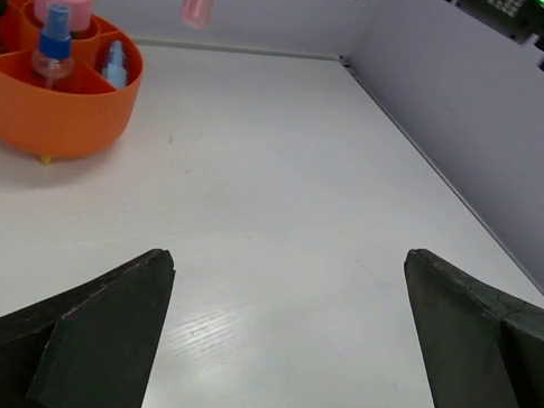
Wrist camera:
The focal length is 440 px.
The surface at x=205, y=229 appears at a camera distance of 468mm.
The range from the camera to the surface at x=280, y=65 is 785mm.
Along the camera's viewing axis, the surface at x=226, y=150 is 565mm out.
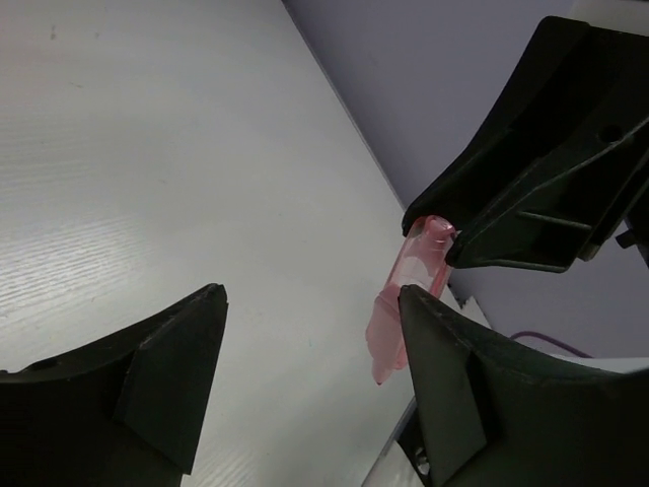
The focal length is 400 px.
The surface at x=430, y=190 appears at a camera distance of 169mm.
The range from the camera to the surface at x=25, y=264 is 262mm.
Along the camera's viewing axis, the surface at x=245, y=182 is 450mm out.
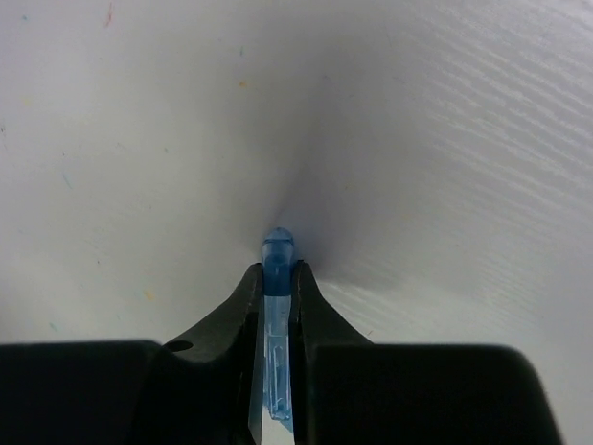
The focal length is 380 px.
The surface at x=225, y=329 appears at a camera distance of 83mm.
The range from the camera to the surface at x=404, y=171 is 123mm.
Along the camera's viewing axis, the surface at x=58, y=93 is 149mm out.
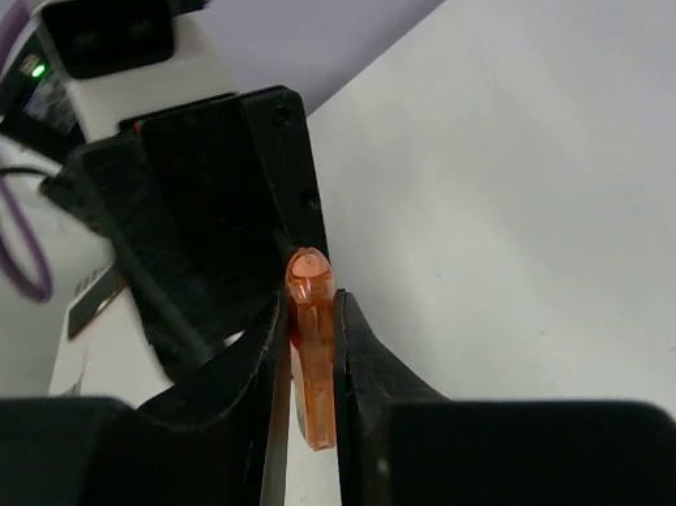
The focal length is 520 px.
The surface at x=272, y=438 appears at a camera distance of 89mm.
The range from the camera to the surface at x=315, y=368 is 135mm.
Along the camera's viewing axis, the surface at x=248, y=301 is 224mm out.
